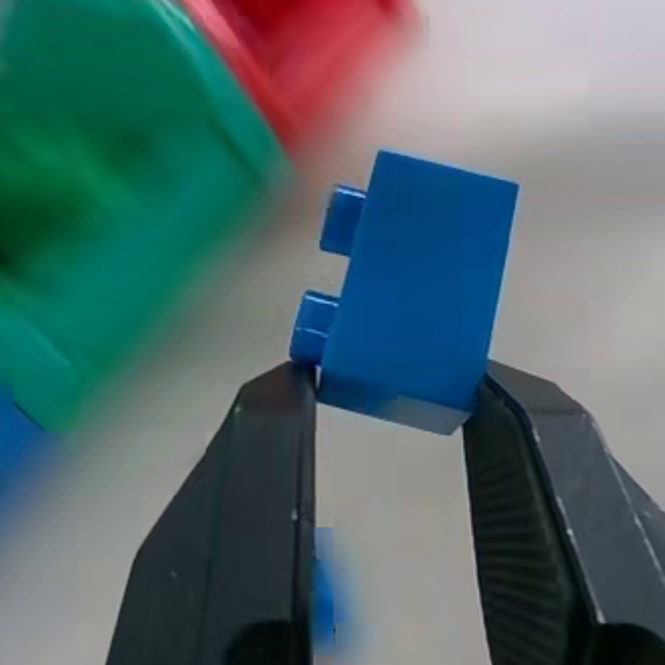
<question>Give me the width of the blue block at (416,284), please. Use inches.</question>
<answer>0.7 inches.</answer>
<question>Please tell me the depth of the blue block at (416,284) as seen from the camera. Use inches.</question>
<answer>3.8 inches.</answer>
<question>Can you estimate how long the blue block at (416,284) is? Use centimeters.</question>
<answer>3.4 centimeters.</answer>
